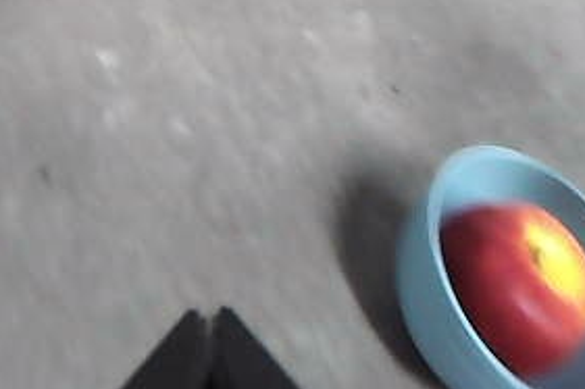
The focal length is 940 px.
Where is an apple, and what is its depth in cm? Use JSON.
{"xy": [521, 273], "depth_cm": 40.1}
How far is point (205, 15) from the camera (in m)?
0.47
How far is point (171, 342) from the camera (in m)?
0.11
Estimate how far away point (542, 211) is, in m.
0.46
